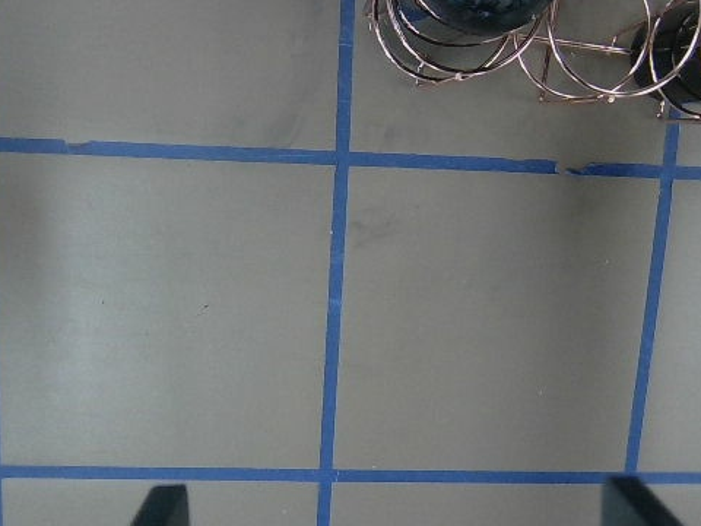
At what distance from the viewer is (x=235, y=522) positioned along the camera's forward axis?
0.520 m

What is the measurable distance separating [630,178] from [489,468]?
0.241 m

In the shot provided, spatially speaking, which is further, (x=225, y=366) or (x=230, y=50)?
(x=225, y=366)

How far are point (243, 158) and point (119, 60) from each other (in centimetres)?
10.4

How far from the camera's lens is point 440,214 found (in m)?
0.483

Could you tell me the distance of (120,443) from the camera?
501 millimetres

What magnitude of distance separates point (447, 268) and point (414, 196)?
0.058m

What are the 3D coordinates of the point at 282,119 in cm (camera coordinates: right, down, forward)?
(-4.7, -9.9, 46.3)

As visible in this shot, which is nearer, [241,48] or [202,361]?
[241,48]

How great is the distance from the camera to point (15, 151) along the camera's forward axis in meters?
0.456

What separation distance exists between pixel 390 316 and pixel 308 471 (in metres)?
0.135

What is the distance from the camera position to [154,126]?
0.458 meters

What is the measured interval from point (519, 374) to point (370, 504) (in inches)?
5.97

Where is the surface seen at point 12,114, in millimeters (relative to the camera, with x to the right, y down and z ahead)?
(-228, -100, 451)

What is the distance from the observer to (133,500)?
0.511 meters

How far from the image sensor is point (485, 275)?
494 millimetres

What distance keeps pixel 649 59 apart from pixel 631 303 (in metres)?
0.180

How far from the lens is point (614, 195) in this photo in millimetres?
488

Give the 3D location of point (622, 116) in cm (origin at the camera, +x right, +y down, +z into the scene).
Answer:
(19.4, -10.4, 47.8)

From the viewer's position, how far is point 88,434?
1.635 feet
